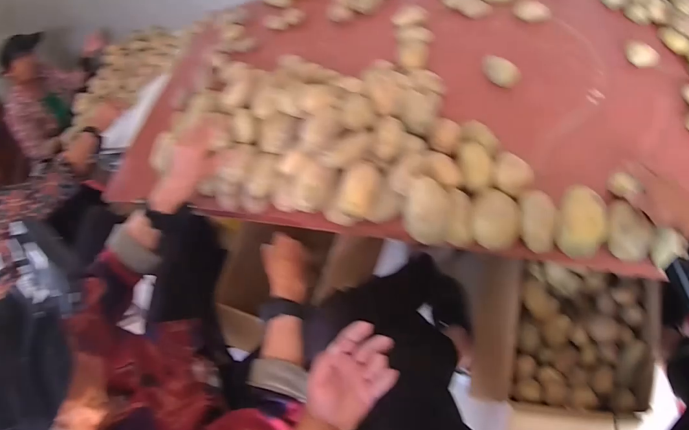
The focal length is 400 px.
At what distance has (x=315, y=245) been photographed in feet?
3.803

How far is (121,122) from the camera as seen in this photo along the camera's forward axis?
122.4 cm

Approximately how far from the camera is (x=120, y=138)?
3.819 feet

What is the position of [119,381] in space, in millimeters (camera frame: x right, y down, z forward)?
(-327, 217, 458)

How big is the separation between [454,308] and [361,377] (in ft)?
1.475

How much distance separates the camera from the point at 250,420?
19.20 inches

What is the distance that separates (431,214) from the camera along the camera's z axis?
0.536 m

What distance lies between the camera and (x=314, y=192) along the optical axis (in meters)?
0.599

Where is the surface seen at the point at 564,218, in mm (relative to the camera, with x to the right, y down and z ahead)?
(296, -1, 484)

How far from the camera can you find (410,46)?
2.494 feet

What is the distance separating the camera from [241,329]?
101.5cm

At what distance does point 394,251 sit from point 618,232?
21.68 inches

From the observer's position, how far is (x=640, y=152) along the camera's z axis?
1.686 feet

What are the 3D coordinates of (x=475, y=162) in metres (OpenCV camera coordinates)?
(0.194, -0.082, 0.575)
